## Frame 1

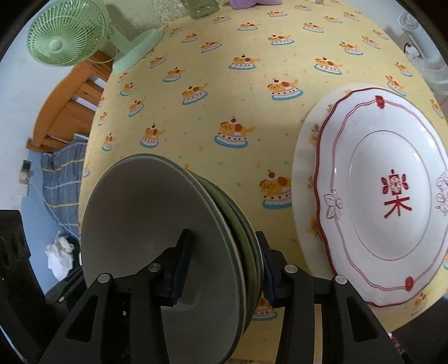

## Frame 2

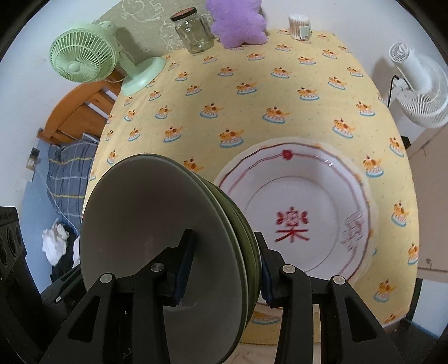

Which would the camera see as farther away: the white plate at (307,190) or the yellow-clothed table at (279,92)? The yellow-clothed table.
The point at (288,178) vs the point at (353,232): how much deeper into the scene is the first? Approx. 5.1 centimetres.
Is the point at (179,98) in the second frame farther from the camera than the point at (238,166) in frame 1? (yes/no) Yes.
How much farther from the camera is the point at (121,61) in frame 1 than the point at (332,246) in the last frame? 13.2 centimetres.
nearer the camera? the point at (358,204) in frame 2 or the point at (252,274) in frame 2 The point at (252,274) in frame 2.
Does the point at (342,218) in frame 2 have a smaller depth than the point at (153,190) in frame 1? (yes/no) No.
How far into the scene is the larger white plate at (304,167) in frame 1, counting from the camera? Approx. 10.7 centimetres.
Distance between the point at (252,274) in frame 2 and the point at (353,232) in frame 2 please Approx. 14.3 centimetres.
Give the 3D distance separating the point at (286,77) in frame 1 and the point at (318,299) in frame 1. Approx. 21.7 centimetres.
